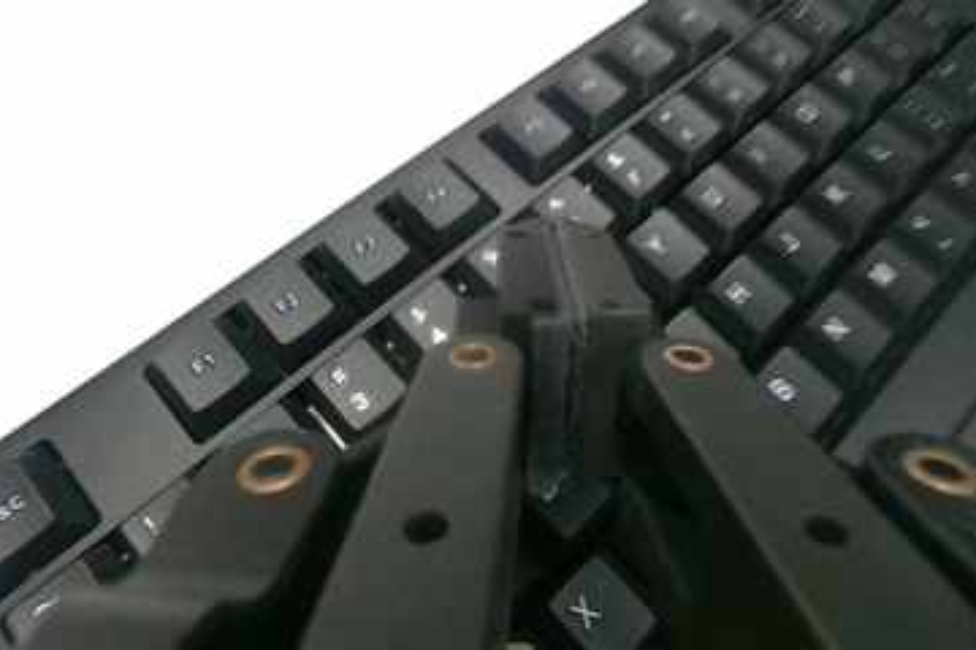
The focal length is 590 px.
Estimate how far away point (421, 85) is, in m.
0.167
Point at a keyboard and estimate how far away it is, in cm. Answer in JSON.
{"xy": [126, 472], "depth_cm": 10.2}
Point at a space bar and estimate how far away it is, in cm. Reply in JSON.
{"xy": [923, 402], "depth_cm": 11.7}
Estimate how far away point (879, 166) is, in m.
0.137
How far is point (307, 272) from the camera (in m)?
0.117
